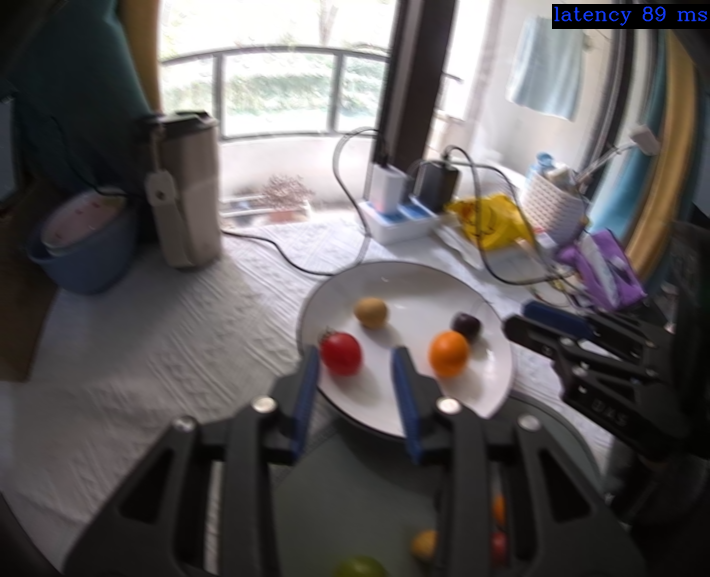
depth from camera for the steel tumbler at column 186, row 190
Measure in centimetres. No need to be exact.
20
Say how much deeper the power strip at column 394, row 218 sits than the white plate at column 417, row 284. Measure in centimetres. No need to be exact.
7
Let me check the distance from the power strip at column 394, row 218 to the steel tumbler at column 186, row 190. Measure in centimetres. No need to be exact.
25
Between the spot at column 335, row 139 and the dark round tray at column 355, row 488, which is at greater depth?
spot at column 335, row 139
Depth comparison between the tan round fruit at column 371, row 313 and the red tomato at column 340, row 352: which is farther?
tan round fruit
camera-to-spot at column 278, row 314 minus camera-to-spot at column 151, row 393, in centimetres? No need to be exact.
8
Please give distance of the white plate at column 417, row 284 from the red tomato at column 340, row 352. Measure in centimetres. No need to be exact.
12
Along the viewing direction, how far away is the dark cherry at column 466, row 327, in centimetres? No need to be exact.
22
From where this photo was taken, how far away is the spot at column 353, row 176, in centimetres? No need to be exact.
175
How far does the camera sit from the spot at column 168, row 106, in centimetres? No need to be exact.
109
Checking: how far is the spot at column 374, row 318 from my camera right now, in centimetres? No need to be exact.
22
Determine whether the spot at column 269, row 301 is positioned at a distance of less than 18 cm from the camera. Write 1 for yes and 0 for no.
0
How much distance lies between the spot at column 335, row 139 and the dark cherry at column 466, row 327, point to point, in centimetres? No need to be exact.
172
